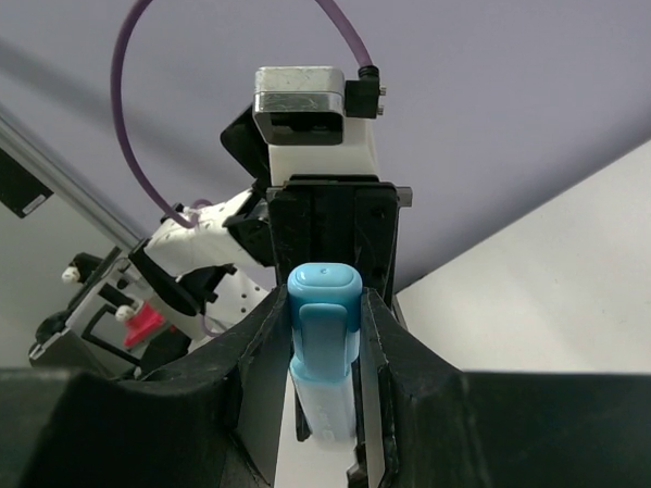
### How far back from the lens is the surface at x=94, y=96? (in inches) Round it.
That's 25 inches.

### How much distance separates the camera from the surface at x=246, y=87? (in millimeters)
654 millimeters.

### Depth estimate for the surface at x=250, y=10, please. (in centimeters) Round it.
I'd estimate 61 centimeters.

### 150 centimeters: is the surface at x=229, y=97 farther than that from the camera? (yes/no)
no

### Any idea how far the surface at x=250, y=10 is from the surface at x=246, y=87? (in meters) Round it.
That's roughly 0.11 meters.

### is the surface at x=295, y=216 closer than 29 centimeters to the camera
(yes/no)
yes

